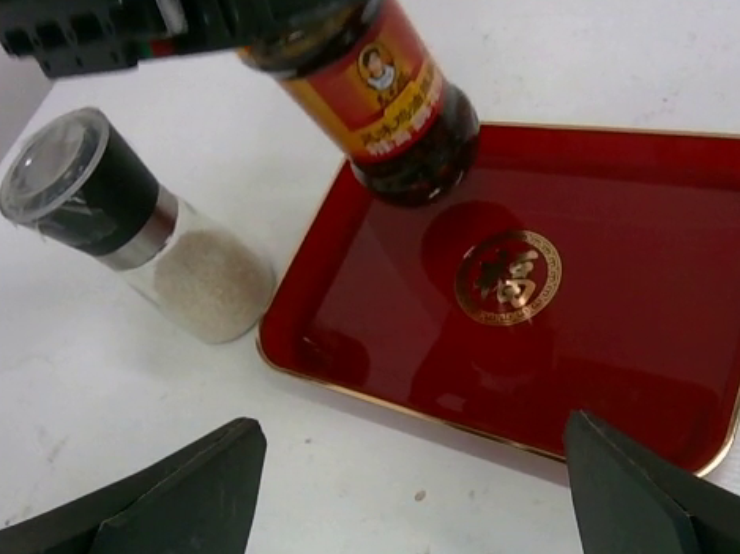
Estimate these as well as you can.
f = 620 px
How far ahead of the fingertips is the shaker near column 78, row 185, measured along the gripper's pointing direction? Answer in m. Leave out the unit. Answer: 0.138
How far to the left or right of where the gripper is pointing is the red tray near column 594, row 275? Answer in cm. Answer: right by 8.2
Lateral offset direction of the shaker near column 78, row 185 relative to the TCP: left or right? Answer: left
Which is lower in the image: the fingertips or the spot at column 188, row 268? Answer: the fingertips
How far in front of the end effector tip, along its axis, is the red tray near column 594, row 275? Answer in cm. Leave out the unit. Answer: 13.5
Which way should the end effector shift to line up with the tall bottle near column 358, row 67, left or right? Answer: left
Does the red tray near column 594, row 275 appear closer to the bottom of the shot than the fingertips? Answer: no
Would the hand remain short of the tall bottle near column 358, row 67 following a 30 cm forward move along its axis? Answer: no
